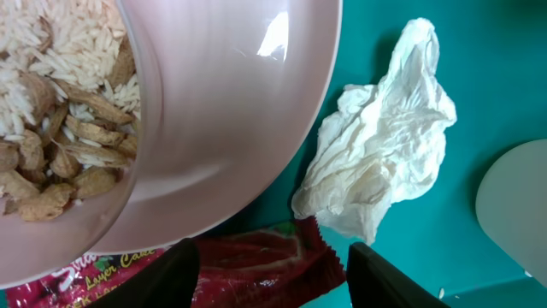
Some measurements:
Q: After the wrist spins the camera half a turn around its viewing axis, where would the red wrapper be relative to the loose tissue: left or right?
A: right
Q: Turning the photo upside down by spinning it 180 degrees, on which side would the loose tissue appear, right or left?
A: left
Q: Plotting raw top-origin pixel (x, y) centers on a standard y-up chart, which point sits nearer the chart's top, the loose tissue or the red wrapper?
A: the red wrapper
